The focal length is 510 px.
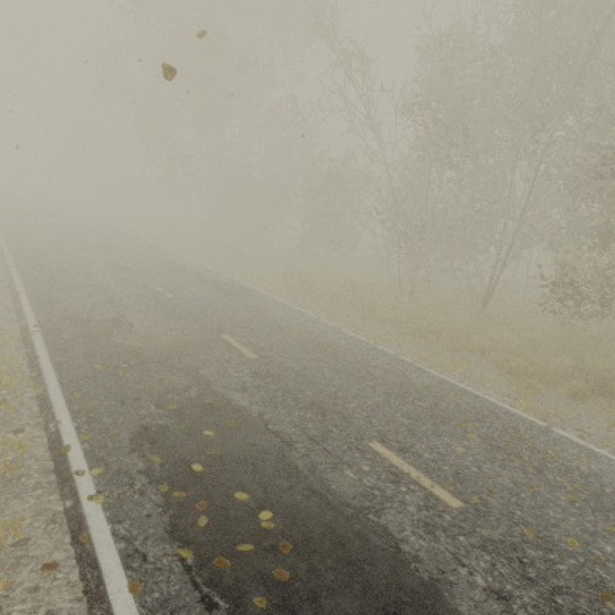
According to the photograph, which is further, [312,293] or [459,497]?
[312,293]

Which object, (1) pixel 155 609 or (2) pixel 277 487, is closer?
(1) pixel 155 609

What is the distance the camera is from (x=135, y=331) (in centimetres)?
1022

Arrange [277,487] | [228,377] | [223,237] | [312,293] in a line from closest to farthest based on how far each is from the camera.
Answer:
[277,487]
[228,377]
[312,293]
[223,237]

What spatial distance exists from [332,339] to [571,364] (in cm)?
575

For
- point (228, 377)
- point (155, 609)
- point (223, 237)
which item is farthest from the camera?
point (223, 237)

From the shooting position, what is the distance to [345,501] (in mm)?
5268

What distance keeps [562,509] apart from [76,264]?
15560mm

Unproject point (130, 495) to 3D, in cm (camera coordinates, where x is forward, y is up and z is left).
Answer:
(489, -195, 184)

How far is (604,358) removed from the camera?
13260 mm

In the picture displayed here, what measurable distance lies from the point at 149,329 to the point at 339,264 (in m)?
15.1

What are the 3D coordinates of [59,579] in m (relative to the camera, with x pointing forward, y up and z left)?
(3.83, -2.28, 2.09)

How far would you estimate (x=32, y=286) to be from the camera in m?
13.0

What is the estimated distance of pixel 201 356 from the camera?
362 inches

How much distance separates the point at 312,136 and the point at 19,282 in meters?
20.8

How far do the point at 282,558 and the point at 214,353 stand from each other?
558 centimetres

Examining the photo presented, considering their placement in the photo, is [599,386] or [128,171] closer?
[599,386]

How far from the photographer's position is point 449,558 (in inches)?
182

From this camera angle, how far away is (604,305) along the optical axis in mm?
13552

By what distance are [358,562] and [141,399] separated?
4095 millimetres

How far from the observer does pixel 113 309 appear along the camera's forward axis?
11.7m
